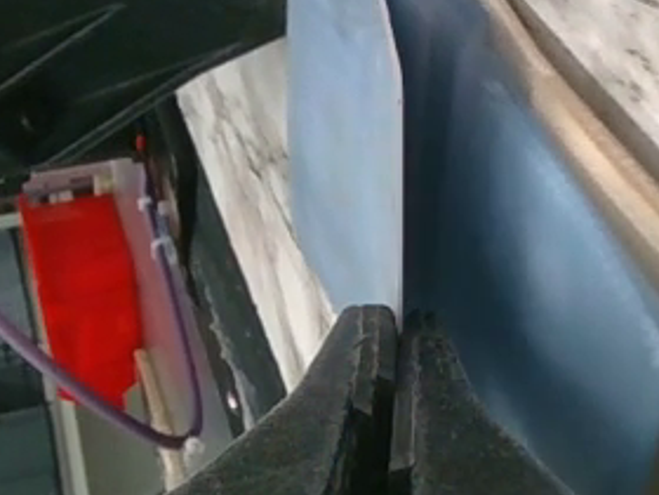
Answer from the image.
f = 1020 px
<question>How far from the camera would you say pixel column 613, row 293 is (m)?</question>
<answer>0.122m</answer>
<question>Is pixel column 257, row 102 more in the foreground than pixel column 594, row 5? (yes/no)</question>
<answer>No</answer>
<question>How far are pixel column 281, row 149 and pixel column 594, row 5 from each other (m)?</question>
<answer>0.180m</answer>
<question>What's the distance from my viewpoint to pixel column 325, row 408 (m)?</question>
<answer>0.103m</answer>
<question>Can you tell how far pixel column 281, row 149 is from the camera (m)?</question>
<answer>0.294m</answer>
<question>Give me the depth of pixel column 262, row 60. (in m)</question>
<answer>0.292m</answer>
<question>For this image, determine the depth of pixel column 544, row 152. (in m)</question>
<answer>0.133m</answer>
